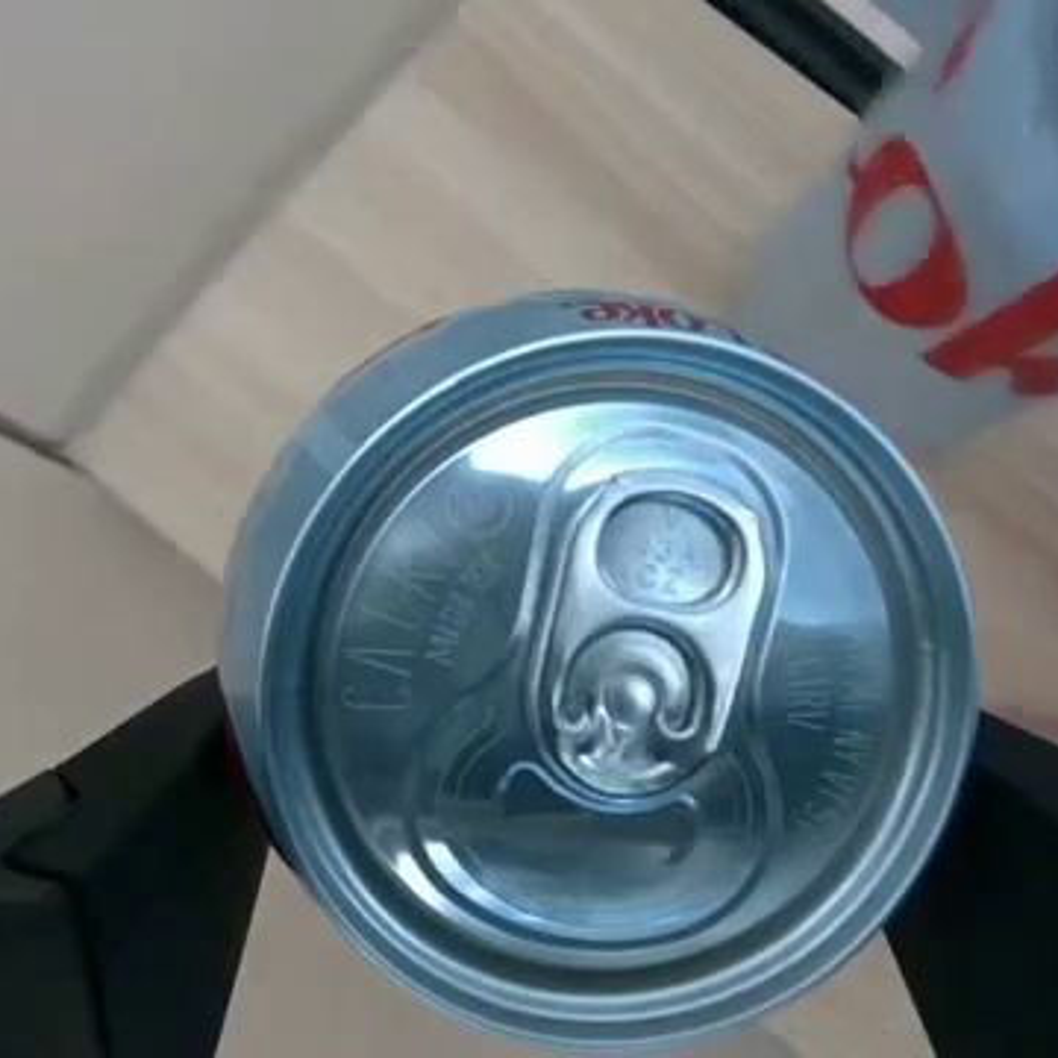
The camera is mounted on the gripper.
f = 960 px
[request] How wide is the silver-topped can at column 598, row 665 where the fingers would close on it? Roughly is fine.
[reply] Somewhere near 6 centimetres.
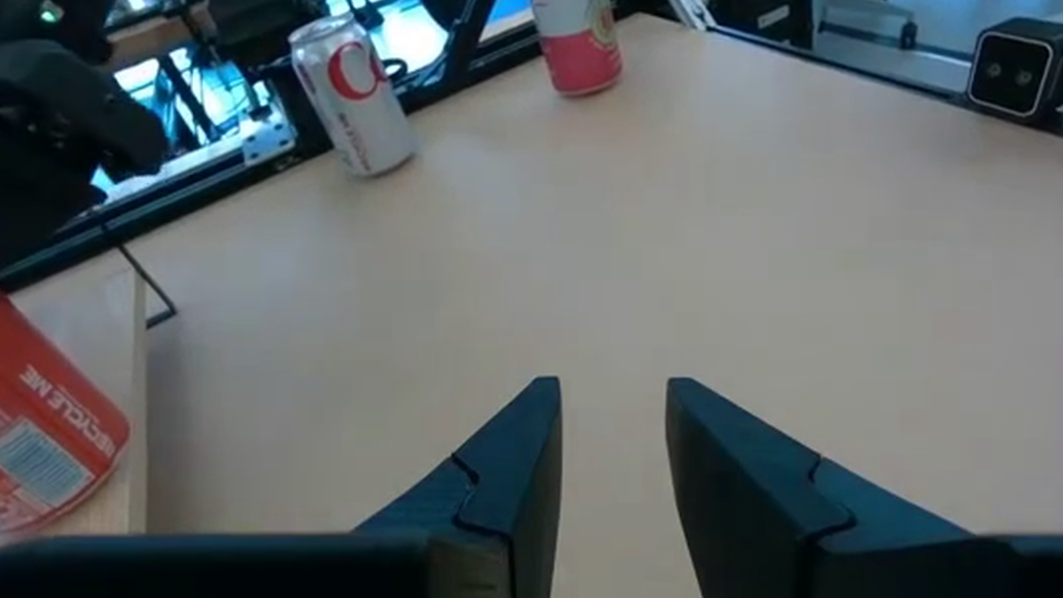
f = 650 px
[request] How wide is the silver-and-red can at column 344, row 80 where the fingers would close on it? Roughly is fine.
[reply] Somewhere near 6 centimetres.
